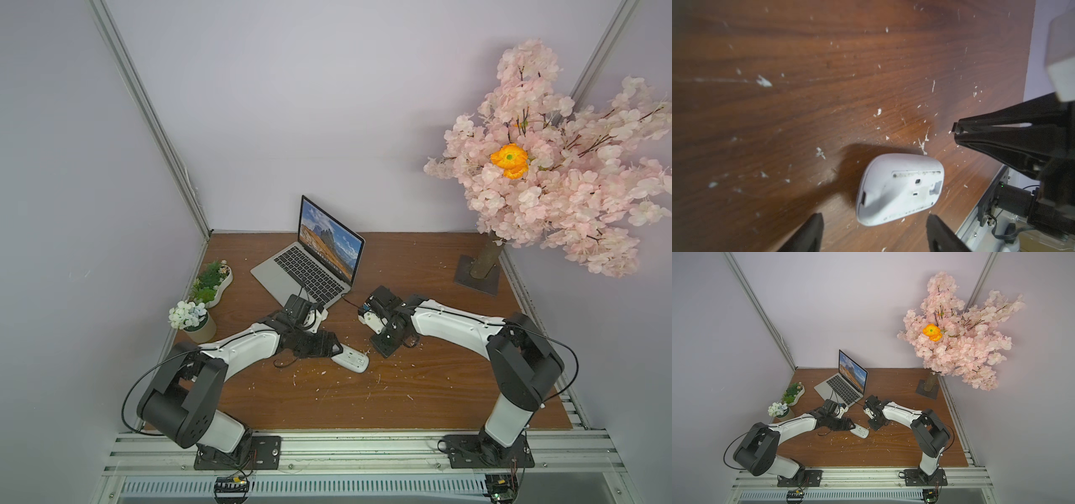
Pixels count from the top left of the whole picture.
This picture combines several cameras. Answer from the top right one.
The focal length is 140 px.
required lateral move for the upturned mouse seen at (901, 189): right
